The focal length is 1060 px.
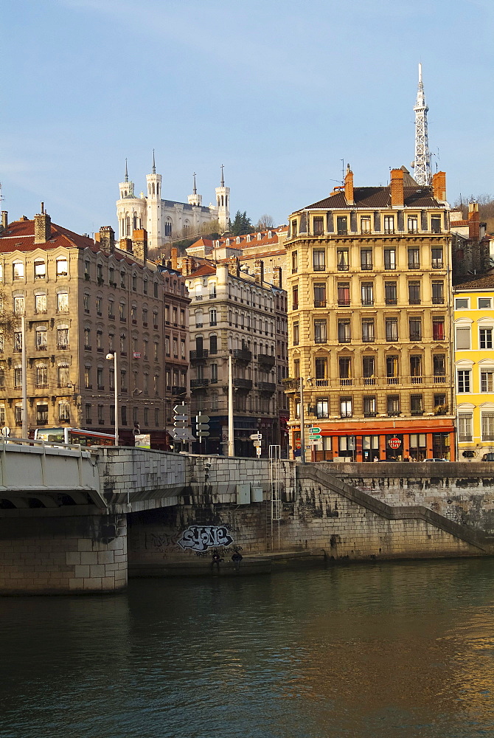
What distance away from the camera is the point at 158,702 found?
3678 centimetres

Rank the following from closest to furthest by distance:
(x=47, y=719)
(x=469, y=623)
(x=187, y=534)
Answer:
(x=47, y=719) < (x=469, y=623) < (x=187, y=534)

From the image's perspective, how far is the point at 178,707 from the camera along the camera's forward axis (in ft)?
119

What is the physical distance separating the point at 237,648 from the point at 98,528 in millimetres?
13428

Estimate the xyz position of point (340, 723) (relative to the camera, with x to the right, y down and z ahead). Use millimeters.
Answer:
(3007, 11420, 34281)

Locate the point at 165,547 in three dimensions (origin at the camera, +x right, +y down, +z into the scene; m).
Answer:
(-5.04, 11.01, 65.75)

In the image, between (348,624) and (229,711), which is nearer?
(229,711)

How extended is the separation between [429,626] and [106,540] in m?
17.3

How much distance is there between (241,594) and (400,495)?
20334 millimetres

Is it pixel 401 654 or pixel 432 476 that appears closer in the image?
pixel 401 654

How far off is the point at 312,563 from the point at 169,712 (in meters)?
34.9

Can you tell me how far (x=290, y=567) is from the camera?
6825cm

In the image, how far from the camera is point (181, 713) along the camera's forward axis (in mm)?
35625

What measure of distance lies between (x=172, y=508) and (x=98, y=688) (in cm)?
2806

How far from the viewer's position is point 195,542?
217ft

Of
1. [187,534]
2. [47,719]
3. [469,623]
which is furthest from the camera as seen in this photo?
[187,534]

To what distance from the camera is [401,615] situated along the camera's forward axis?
168 ft

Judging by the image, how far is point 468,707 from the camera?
36.0m

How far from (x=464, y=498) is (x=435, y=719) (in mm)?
41563

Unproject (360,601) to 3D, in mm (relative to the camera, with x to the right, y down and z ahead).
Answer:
(5877, 12079, 55219)

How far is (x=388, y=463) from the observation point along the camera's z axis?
248 ft

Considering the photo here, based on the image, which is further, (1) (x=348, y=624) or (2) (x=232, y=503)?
(2) (x=232, y=503)

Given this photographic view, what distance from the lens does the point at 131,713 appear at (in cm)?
3556
